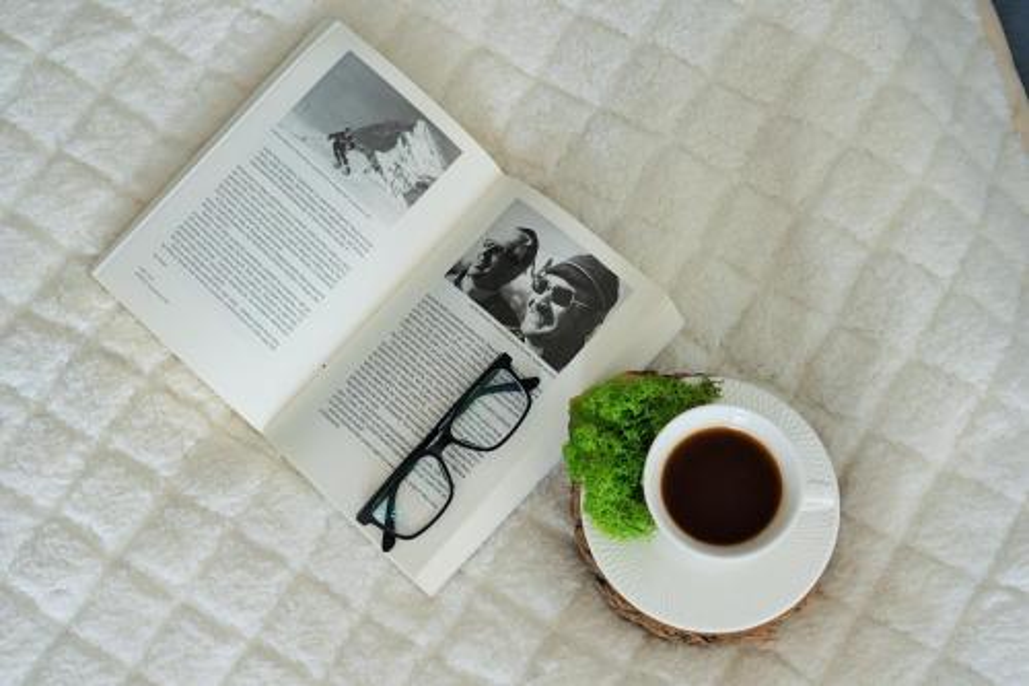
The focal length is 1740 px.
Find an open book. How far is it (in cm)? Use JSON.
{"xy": [379, 291], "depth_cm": 110.2}
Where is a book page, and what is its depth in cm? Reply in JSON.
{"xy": [447, 349], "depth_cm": 109.3}
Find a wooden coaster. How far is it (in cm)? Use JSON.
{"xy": [651, 621], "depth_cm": 105.0}
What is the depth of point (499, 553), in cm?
108.4
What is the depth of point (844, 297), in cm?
110.5
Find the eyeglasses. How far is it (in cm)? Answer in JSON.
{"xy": [427, 460], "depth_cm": 107.1}
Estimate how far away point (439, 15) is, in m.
1.159
